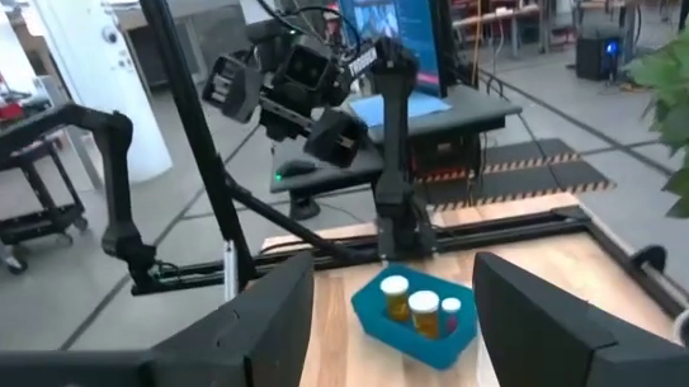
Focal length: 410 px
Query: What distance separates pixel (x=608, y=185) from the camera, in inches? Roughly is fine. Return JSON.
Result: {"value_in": 112}
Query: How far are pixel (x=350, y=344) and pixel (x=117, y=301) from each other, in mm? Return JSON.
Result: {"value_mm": 2481}
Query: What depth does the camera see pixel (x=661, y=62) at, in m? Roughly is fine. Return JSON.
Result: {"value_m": 0.30}
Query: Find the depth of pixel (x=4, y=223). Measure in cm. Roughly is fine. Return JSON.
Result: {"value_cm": 345}
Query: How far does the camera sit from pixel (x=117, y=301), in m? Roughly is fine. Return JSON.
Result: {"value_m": 2.63}
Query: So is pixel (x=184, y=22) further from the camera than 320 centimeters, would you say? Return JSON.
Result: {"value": true}
